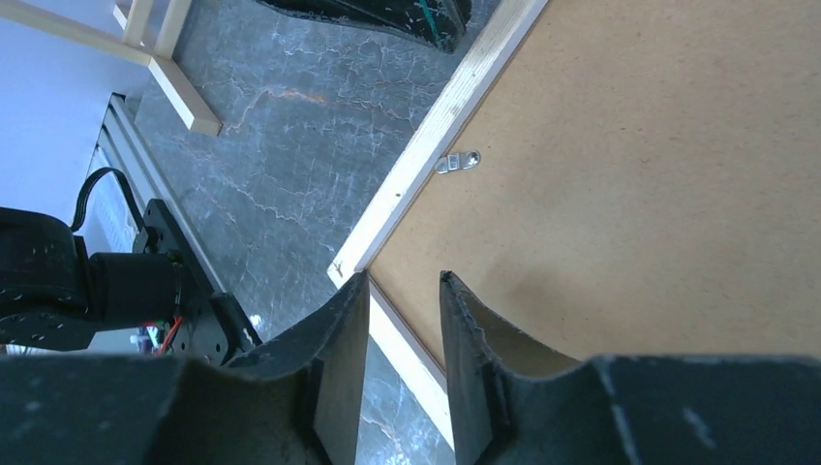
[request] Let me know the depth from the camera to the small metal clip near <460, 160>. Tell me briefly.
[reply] Depth: 19.5 centimeters.
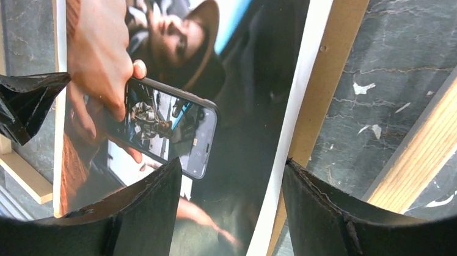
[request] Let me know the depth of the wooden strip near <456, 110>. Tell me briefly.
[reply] Depth: 11.1 centimeters.
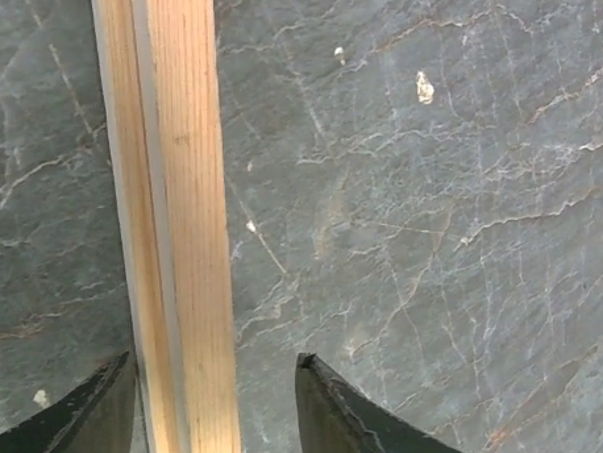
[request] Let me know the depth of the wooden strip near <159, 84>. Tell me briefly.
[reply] Depth: 12.5 centimeters.
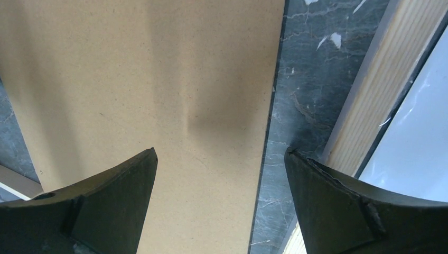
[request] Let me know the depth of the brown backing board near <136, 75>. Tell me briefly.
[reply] Depth: 17.9 centimeters.
